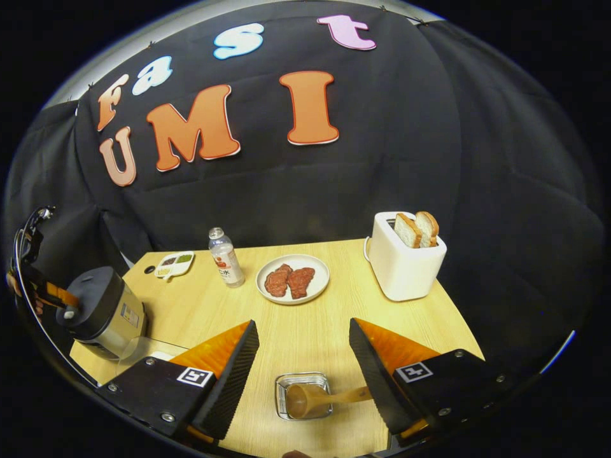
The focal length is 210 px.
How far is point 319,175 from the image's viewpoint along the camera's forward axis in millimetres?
655

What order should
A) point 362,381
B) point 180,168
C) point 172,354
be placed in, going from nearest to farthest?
point 362,381
point 172,354
point 180,168

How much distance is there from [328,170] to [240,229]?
415 millimetres

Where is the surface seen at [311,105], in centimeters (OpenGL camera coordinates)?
(2.3, 44.2, -53.4)

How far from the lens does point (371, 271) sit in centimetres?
54.0

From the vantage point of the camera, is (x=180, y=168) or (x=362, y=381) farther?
(x=180, y=168)

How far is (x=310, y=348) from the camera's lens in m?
0.339

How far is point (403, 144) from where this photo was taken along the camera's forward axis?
1.908 ft

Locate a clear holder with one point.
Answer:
(280, 397)

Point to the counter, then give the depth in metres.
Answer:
(303, 318), 0.418 metres

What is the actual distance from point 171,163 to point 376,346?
828mm

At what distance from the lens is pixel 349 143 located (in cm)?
59.8

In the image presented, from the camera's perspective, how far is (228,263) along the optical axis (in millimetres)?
501

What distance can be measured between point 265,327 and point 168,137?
30.31 inches

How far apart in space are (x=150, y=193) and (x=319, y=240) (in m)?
0.756

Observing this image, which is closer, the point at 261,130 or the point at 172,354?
the point at 172,354

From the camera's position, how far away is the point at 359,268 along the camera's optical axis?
0.565m

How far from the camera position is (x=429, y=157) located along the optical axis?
0.593m

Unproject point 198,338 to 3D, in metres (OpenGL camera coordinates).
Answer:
(-0.248, -0.288, -0.364)
